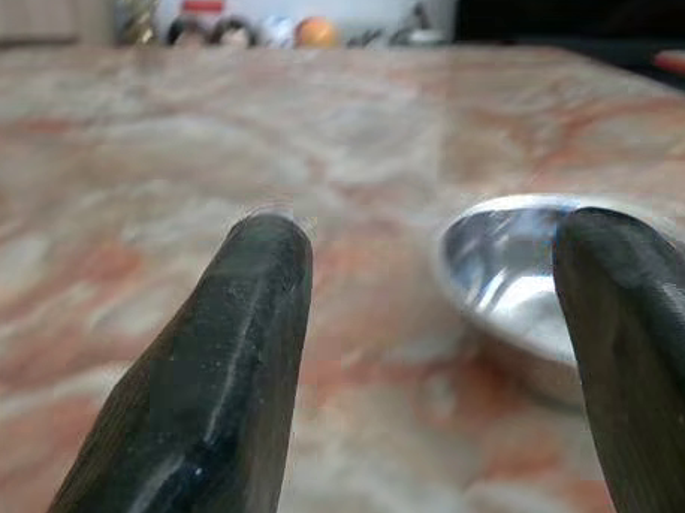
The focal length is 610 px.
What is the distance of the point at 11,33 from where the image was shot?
929 mm

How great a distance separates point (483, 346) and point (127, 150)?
1.143ft

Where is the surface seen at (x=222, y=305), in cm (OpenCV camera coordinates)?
(-1.4, 0.6, 7.2)

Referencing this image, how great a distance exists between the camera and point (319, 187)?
437 mm

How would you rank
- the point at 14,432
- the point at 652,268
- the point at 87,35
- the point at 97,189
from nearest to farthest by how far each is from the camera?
the point at 652,268, the point at 14,432, the point at 97,189, the point at 87,35

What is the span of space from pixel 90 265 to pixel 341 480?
0.643ft

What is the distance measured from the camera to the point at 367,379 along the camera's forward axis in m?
0.257

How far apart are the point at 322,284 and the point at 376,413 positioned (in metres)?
0.096

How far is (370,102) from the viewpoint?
0.649 metres

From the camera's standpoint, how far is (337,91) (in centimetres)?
68.3

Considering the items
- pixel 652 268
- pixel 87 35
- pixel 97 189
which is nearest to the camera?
pixel 652 268

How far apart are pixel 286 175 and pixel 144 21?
114.8 centimetres

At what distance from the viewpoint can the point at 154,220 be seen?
383 millimetres

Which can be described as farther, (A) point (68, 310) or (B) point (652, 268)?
(A) point (68, 310)

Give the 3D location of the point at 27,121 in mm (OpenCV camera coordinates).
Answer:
(-273, -118, 544)

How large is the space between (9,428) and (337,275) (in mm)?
159

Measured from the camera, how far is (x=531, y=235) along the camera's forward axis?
300 millimetres

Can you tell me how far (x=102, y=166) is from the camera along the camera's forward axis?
0.461 meters

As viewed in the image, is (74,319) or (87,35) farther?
(87,35)

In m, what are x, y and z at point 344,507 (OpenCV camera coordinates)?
(0.001, 0.081, 0.202)

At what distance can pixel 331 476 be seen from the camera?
21.2 cm

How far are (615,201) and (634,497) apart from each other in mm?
401

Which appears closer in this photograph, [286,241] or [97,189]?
[286,241]
